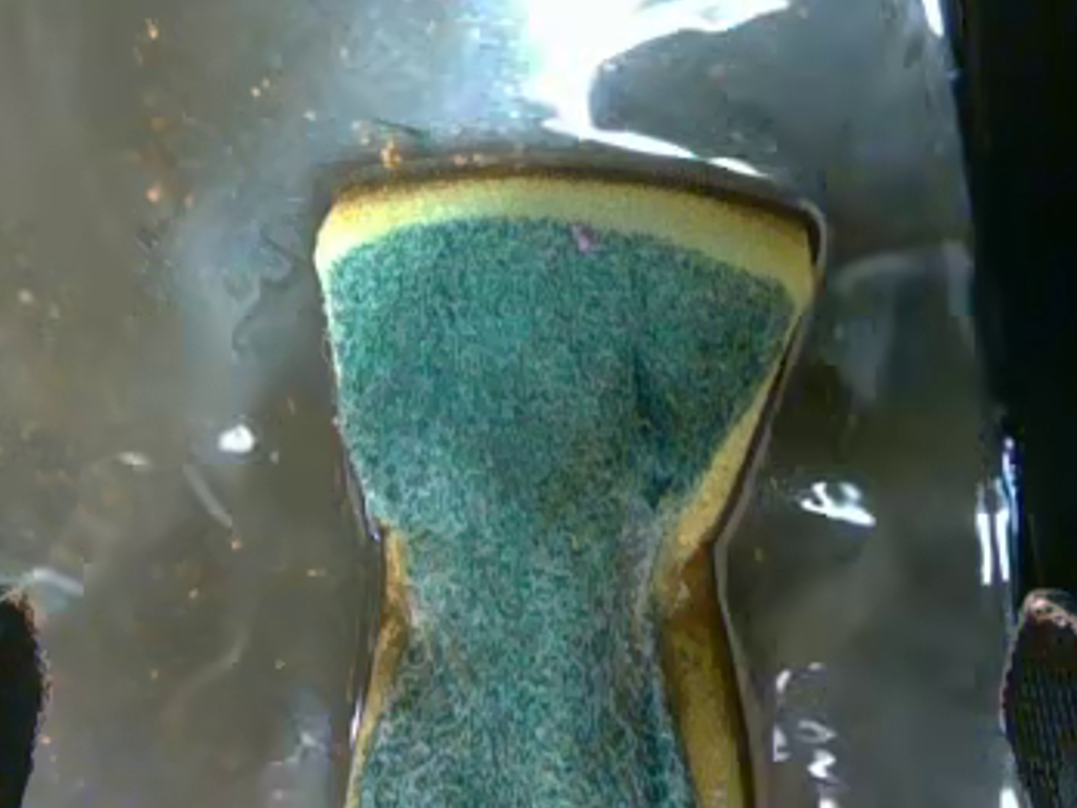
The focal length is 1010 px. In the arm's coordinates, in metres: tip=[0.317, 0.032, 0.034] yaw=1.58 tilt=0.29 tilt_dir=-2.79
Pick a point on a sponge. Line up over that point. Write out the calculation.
Sponge: pixel (561, 465)
Going straight down, the gripper lands at: (523, 618)
Error right in the picture ≈ 0.003 m
Error up in the picture ≈ 0.015 m
Picture right, in the arm's axes = (cos(yaw), sin(yaw)) = (cos(1.58), sin(1.58)) = (-0.009, 1.000)
Picture up, in the arm's axes = (-sin(yaw), cos(yaw)) = (-1.000, -0.009)
Move = error right · picture right + error up · picture up = 0.003 · (-0.009, 1.000) + 0.015 · (-1.000, -0.009) = (-0.015, 0.003) m
Goal = tip + move = (0.317, 0.032) + (-0.015, 0.003) = (0.302, 0.035) m
Distance to move = √((-0.015)² + 0.003²) = 0.015 m
Already lined up (within 0.02 m)? 0.015 < 0.02, so yes
